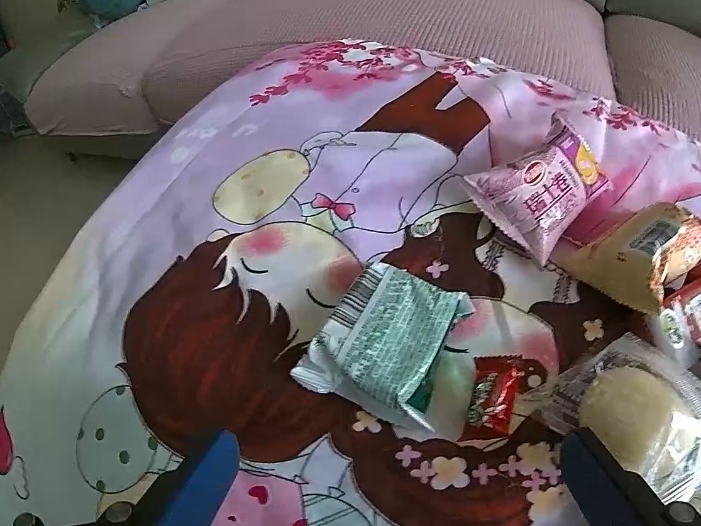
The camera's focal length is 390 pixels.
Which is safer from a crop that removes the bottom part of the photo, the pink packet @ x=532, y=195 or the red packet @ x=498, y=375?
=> The pink packet
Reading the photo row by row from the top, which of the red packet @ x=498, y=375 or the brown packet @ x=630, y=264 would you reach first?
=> The brown packet
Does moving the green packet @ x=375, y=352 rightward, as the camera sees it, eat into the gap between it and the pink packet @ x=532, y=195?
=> Yes
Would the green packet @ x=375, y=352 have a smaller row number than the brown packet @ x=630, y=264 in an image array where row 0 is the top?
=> No
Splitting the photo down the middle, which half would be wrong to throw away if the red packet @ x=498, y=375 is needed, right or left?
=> Right
